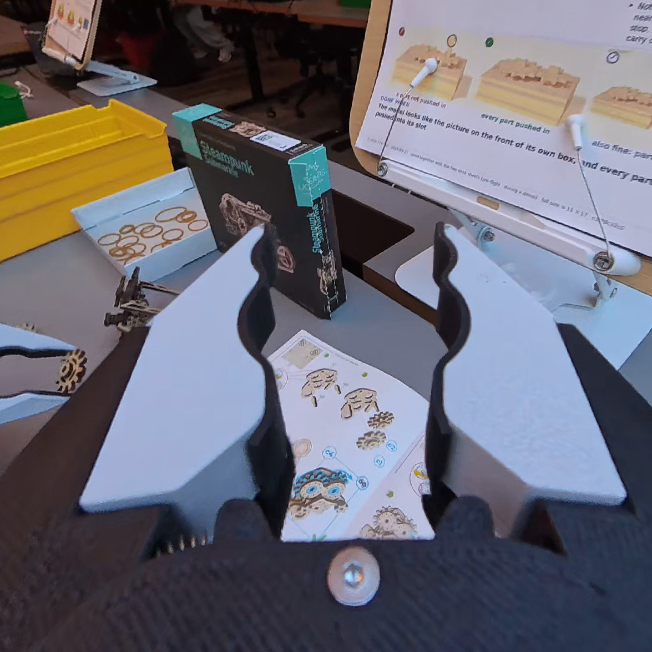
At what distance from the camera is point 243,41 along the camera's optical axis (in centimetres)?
298.4

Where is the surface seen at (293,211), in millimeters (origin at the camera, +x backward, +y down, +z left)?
(-364, -98, 25)

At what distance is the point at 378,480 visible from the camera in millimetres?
325

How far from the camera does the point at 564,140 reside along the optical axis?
26.4 cm

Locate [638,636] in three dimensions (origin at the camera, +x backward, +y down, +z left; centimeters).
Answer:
(-4.8, 3.1, -3.2)

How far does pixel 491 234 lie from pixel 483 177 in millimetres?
179

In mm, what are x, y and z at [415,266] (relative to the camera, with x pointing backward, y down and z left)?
(-485, -69, -102)

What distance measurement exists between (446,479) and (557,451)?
20 millimetres

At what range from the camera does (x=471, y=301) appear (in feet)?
0.316

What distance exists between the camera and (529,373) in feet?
0.263

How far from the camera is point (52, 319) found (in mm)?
498

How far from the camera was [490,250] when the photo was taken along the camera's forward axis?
480 millimetres

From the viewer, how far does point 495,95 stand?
0.291 metres

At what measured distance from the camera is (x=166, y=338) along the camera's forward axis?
9.3 cm
